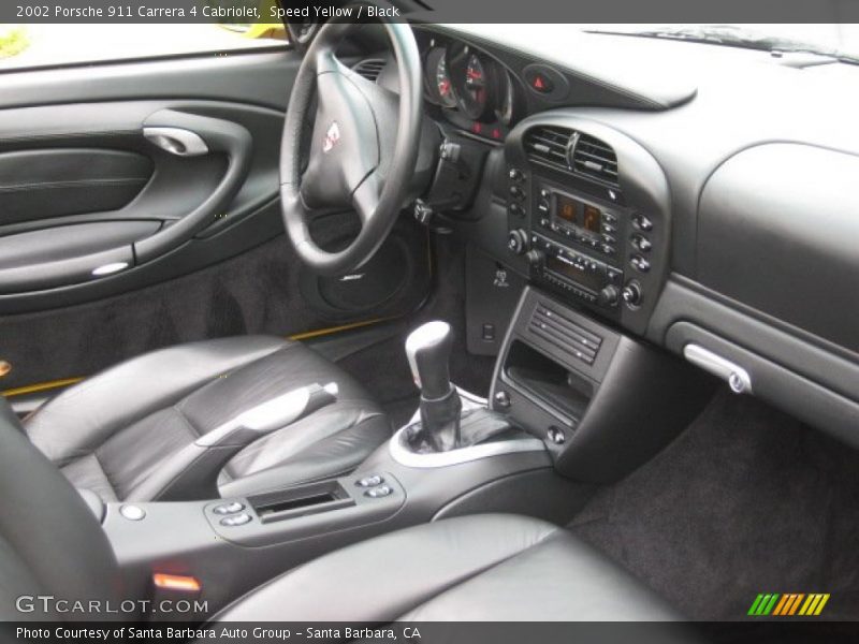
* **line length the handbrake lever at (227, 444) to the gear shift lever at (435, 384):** 0.30 m
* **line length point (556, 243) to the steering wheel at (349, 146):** 0.33 m
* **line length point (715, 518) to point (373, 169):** 0.74 m
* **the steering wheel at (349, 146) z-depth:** 2.21 m
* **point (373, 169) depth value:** 2.19 m
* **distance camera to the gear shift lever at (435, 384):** 2.17 m
